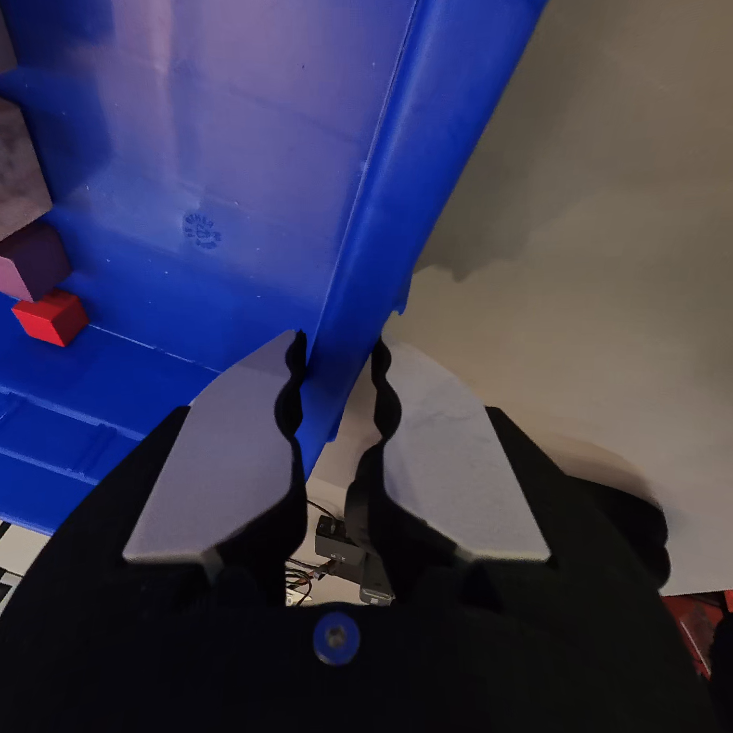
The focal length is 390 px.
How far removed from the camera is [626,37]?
3.56 inches

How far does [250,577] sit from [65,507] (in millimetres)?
158

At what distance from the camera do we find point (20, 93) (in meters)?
0.12

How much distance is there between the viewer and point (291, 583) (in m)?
0.86

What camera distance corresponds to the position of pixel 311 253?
0.478 feet

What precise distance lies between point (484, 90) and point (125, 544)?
9.6 cm

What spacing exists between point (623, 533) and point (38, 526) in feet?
0.93

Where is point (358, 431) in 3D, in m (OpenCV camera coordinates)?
(-0.007, 0.041, 0.243)

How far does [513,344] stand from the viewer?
16.4 cm

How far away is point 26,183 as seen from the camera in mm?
134

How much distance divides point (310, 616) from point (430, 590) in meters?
0.02

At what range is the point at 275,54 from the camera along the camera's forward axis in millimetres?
102

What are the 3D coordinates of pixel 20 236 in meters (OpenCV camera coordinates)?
(-0.144, -0.054, 0.151)

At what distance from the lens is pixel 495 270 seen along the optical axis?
14.0cm

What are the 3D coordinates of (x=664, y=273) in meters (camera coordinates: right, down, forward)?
(0.093, -0.029, 0.129)

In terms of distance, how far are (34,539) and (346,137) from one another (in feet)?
15.25

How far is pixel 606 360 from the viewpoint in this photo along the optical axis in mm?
161

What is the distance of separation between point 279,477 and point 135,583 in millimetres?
28
